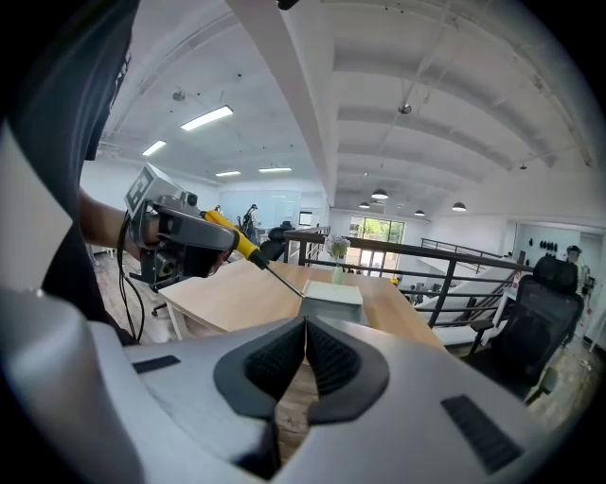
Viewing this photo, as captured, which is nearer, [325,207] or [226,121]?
[226,121]

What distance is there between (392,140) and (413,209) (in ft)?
13.42

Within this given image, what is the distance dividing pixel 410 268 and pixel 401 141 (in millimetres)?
6143

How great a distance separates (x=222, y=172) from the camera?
5163mm

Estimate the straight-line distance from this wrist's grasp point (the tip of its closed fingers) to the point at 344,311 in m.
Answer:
0.49

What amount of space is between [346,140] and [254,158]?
3618 mm

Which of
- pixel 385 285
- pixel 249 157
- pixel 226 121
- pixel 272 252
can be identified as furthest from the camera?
pixel 249 157

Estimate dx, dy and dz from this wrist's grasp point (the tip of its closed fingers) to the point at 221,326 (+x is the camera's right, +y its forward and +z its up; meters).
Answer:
(-0.272, 0.298, -0.228)

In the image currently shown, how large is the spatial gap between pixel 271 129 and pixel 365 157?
10.165ft

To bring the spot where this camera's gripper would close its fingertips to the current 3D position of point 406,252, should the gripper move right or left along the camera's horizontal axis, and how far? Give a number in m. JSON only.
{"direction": "right", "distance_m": 0.860}

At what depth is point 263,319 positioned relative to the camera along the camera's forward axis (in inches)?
18.94

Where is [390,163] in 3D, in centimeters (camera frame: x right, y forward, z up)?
(303.0, 416.7, 281.8)

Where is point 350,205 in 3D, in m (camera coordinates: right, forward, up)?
(2.146, 6.240, 1.736)

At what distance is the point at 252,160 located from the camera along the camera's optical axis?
5.28 meters

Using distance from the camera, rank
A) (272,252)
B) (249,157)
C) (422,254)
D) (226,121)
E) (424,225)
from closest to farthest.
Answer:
(422,254) < (272,252) < (226,121) < (249,157) < (424,225)

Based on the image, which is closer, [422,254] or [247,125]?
[422,254]

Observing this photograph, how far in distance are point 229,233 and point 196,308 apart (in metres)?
0.54

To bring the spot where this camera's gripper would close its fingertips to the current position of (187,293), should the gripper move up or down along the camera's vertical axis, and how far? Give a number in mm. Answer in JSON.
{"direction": "down", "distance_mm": 183}

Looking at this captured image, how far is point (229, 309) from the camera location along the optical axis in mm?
506

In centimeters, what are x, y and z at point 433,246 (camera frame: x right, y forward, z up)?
(628.8, 556.9, -13.0)

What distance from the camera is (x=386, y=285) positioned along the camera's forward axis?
865 millimetres

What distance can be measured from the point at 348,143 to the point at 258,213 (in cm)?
432.9

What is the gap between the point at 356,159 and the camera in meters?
4.39

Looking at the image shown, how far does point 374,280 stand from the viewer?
95.1 centimetres

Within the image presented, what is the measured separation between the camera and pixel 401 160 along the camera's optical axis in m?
3.82

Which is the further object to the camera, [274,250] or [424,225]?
[424,225]

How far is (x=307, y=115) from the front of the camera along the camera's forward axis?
1.11 meters
